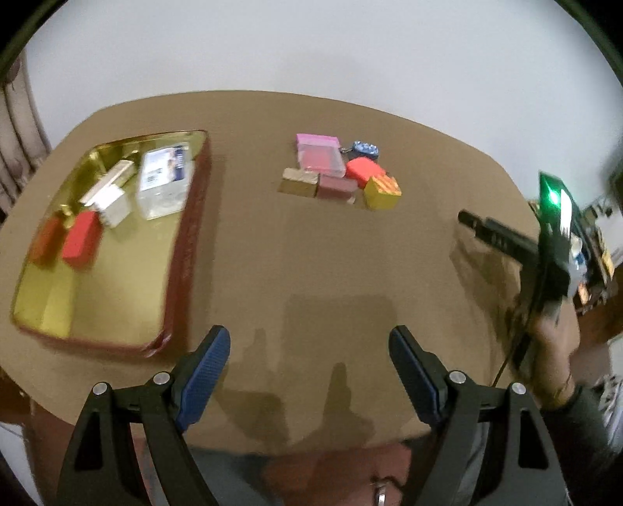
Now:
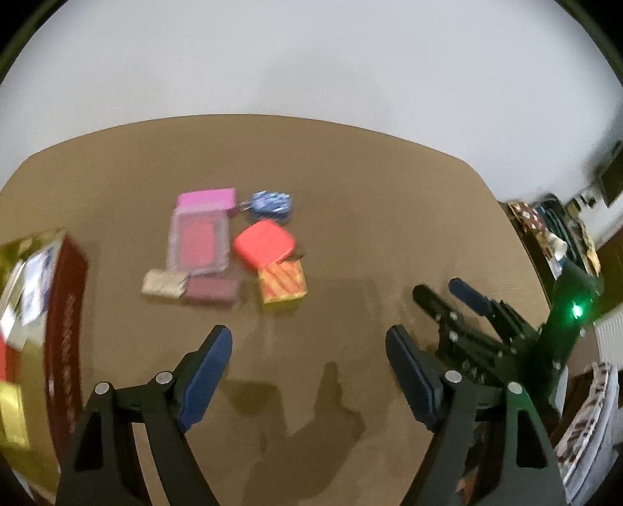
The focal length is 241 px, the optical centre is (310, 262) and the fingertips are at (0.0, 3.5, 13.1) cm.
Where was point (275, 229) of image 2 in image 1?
[371, 162]
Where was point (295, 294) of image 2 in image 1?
[396, 192]
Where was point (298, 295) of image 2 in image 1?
[397, 193]
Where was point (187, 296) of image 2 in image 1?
[319, 185]
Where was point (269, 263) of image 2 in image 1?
[374, 174]
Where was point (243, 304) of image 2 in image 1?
[355, 200]
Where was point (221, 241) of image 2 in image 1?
[337, 161]
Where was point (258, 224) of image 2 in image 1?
[359, 158]
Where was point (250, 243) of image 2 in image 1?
[356, 166]
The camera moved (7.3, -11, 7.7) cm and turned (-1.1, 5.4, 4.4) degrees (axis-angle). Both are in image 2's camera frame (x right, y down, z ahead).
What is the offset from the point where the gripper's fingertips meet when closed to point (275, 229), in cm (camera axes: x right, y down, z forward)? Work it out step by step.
In image 1: (371, 162)
Lens distortion: too large to triangulate
Depth by eye ~ 21.1 cm
Right of the camera = (x - centre x) * depth / focal length = (275 - 310) * 21.1 / 241 = -3.1 cm
Down from the camera = (y - centre y) * depth / focal length = (229 - 262) * 21.1 / 241 = -2.9 cm
From the fingertips = (right, down, depth) - fingertips = (-3.1, -2.9, 21.1) - (0.0, 3.5, 13.1) = (-3.1, -6.4, 8.0) cm
Is that point where the fingertips would close? no
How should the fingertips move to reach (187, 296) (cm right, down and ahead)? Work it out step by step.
In image 1: (319, 185)
Lens distortion: large, but it has little effect on this depth
Corrected for the turn = (319, 185) rotated by (1.1, -5.4, -4.4) degrees = (290, 180)
Parallax in y = 180 - 296 = -116 px
Pixels from centre = 180 - 262 = -82 px
Depth = (focal length * move down - pixels from centre * move ahead) / parallax = (241 * (-11) - (-82) * 7.7) / (-116) = (-2651 - (-631.4)) / (-116) = -2019.6 / (-116) = 17.4 cm
Right of the camera ~ -9.9 cm
Down from the camera ~ 2.7 cm
From the fingertips = (right, down, depth) - fingertips = (-9.9, 2.7, 17.4) - (0.0, 3.5, 13.1) = (-9.9, -0.8, 4.3) cm
Is that point where the fingertips would close? no
